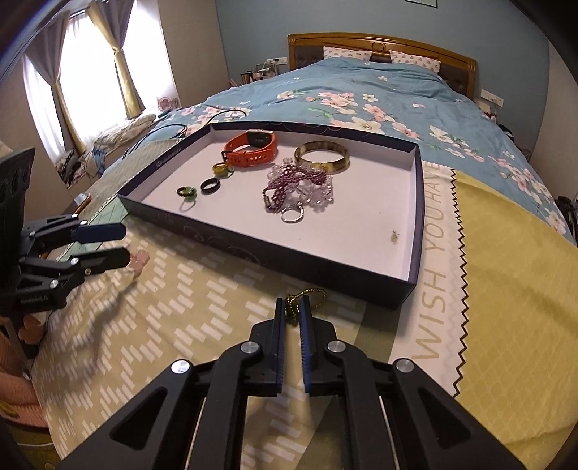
- the surface at x=336, y=73 observed depth: 44 in
- larger camera distance the surface at x=280, y=186 or the surface at x=271, y=170: The surface at x=271, y=170
- depth excess of the surface at x=215, y=254 over the surface at x=275, y=359: 4 in
- the surface at x=397, y=195 depth from viewpoint: 7 in
- the surface at x=315, y=111 depth from viewpoint: 19 in
- Euclidean the surface at x=397, y=195–the surface at x=215, y=254: 7 in
